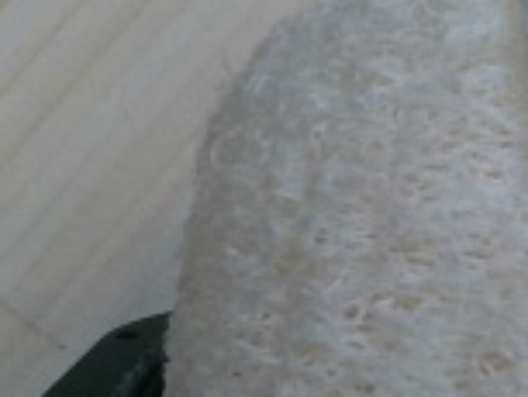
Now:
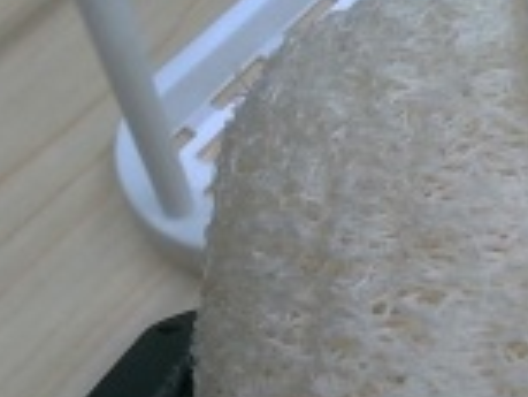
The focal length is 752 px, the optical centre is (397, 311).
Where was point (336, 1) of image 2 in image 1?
out of view
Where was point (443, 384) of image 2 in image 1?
moved
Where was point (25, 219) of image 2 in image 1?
out of view
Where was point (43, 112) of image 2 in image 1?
out of view
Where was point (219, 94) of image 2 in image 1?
out of view
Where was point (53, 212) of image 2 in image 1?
out of view
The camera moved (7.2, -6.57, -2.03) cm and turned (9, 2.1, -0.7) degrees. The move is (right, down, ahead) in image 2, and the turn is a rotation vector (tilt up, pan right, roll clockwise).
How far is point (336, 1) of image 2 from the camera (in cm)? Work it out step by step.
Match in image 1: out of view, so can't triangulate
Estimated depth ≈ 22.7 cm
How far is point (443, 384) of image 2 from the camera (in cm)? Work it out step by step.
Match in image 1: it moved, so can't triangulate
Estimated depth ≈ 6.2 cm
